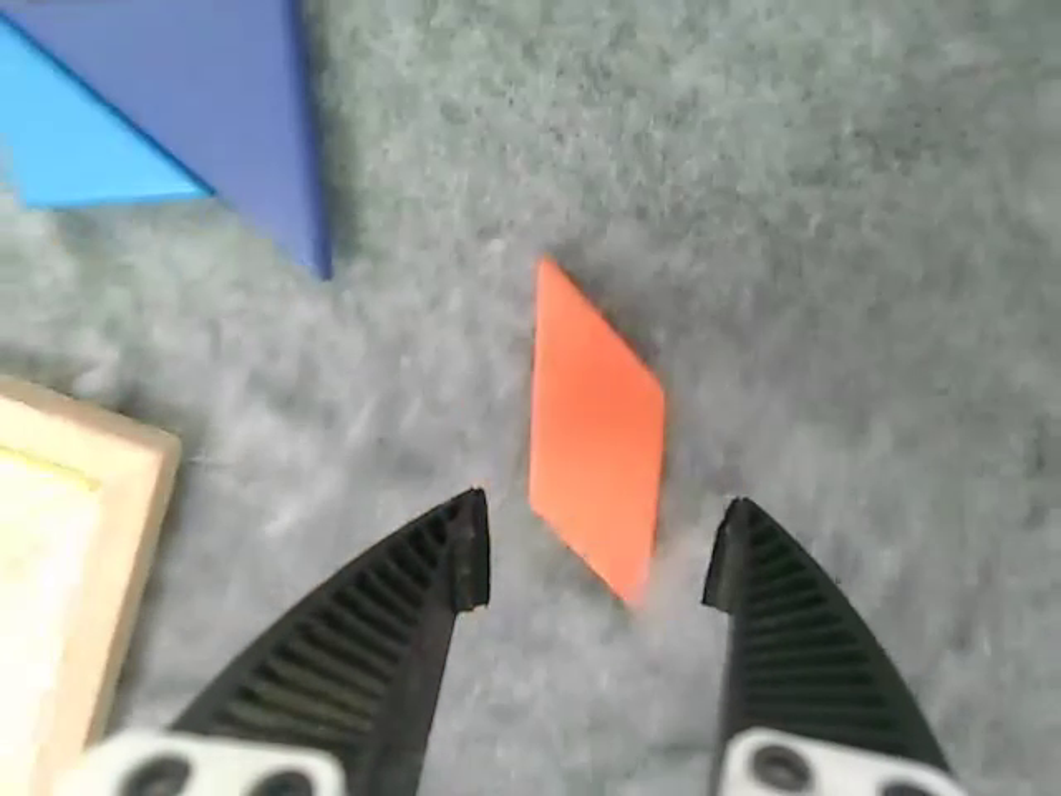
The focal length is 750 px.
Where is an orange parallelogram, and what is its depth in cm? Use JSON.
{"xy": [597, 423], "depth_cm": 14.8}
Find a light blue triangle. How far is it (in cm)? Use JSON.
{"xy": [75, 150], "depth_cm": 13.0}
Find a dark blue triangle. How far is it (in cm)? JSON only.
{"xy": [218, 100], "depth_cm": 12.8}
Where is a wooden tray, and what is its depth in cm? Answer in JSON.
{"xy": [105, 499], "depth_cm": 14.6}
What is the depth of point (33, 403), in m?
0.143
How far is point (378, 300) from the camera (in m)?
0.146
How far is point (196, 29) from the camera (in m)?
0.126
